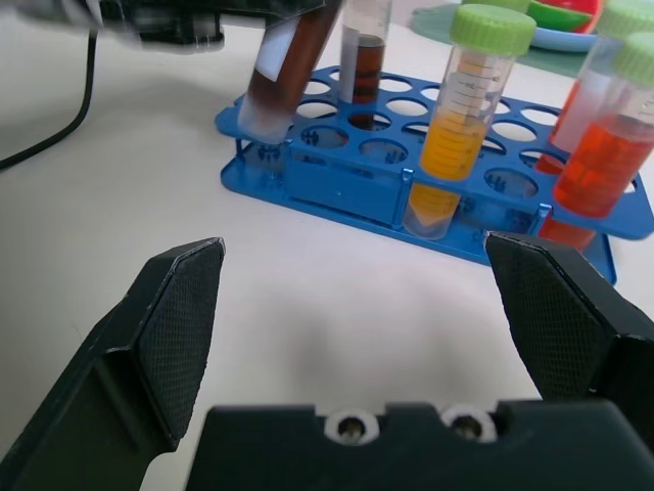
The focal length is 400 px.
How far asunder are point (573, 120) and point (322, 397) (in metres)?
0.215

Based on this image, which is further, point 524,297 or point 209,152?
point 209,152

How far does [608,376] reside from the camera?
0.206 ft

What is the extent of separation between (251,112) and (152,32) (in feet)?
0.196

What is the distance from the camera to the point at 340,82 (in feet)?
0.899

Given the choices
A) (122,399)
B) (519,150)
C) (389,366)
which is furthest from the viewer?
(519,150)

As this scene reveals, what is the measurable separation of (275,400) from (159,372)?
10.4 cm

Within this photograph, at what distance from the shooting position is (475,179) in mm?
219

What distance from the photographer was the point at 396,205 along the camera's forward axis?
231 mm

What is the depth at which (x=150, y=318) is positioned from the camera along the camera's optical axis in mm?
65

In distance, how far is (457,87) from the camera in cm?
18.9

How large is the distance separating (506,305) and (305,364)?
0.332 feet

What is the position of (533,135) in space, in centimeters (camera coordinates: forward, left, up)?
(28.1, -15.0, 7.7)

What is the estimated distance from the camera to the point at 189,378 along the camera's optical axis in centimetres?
7.7

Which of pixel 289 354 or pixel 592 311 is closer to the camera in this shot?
pixel 592 311

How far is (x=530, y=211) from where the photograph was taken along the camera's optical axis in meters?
0.209

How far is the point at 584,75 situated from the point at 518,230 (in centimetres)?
9.7

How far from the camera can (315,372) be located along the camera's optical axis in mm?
171

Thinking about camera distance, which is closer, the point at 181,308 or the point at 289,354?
the point at 181,308

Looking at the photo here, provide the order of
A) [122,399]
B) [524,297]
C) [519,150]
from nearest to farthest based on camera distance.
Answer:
[122,399] < [524,297] < [519,150]

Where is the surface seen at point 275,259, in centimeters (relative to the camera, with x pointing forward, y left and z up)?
(22.0, 2.5, -0.8)

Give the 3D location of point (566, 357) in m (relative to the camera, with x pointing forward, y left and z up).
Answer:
(0.070, -0.043, -0.020)

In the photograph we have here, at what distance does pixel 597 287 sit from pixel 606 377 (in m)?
0.015
